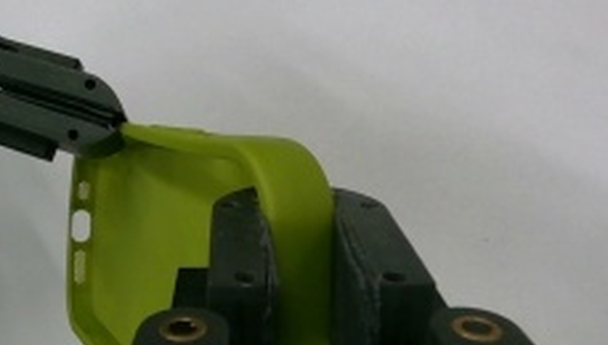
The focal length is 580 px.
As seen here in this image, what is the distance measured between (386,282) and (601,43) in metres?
0.213

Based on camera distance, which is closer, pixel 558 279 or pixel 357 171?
pixel 558 279

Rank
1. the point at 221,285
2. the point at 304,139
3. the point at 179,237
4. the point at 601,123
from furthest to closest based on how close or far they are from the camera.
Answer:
the point at 304,139
the point at 601,123
the point at 179,237
the point at 221,285

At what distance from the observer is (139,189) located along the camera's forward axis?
0.605 feet

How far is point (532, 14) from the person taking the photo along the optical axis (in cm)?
26.5

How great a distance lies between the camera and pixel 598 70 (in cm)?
23.9

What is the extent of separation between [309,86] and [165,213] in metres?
0.135

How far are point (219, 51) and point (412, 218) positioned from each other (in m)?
0.155

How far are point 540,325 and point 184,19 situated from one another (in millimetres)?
258

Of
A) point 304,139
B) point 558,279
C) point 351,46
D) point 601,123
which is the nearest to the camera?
point 558,279

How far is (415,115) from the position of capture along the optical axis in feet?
0.840

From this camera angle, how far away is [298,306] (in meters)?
0.089

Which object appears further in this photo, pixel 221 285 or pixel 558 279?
pixel 558 279

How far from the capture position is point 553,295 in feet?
0.649

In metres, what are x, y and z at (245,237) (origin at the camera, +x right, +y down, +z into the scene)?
(-0.009, 0.010, 0.086)

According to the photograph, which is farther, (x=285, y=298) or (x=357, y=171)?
(x=357, y=171)

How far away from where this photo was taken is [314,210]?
91 mm

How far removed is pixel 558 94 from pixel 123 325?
0.625 ft

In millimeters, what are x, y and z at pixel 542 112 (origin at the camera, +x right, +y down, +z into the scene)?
(92, -23, 237)

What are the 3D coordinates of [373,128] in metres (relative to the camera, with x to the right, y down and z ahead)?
(0.029, -0.019, 0.259)

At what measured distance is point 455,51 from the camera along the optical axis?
0.268 metres

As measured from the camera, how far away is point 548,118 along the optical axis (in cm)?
23.5

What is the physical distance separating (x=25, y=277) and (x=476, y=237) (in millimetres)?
214
